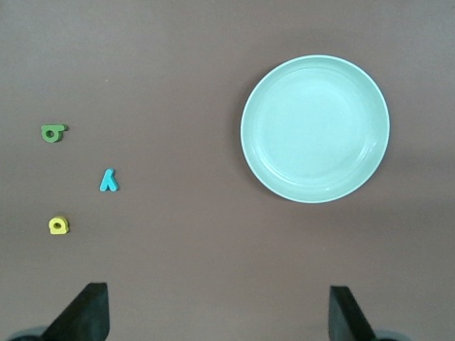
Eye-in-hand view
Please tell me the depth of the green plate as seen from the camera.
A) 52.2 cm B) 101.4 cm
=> A
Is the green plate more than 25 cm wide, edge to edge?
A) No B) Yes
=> A
